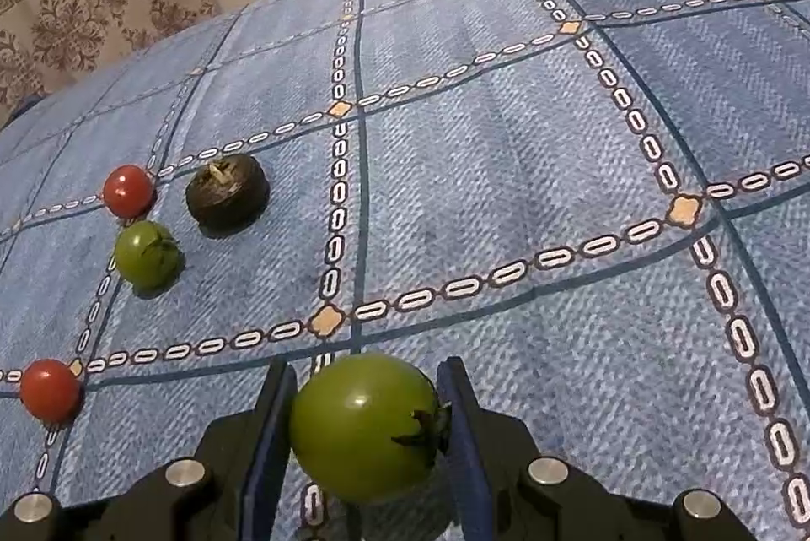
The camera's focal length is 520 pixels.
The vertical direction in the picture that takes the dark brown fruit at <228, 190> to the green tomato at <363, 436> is down.
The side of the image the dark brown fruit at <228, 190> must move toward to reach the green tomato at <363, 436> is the right.
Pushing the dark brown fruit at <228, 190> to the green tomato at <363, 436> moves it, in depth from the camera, closer
